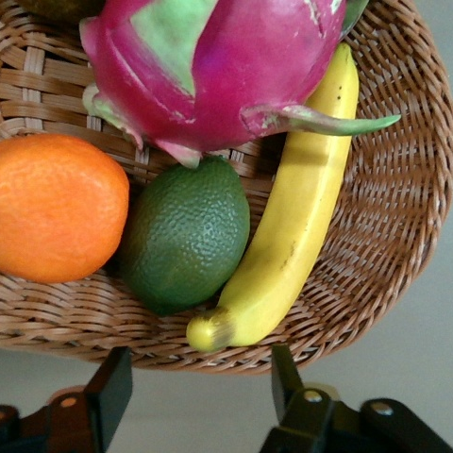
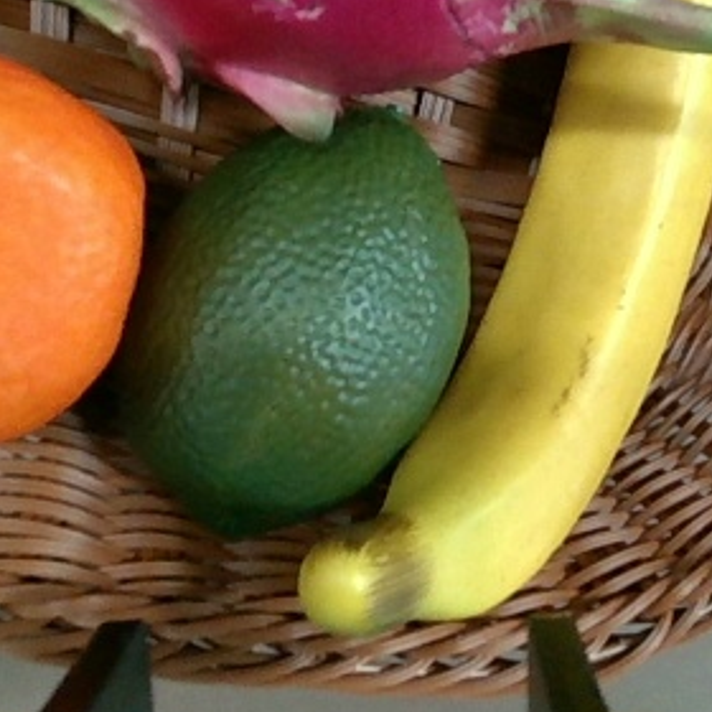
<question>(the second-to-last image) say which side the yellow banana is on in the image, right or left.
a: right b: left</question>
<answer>a: right</answer>
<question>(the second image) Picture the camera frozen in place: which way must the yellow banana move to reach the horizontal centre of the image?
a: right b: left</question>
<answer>b: left</answer>
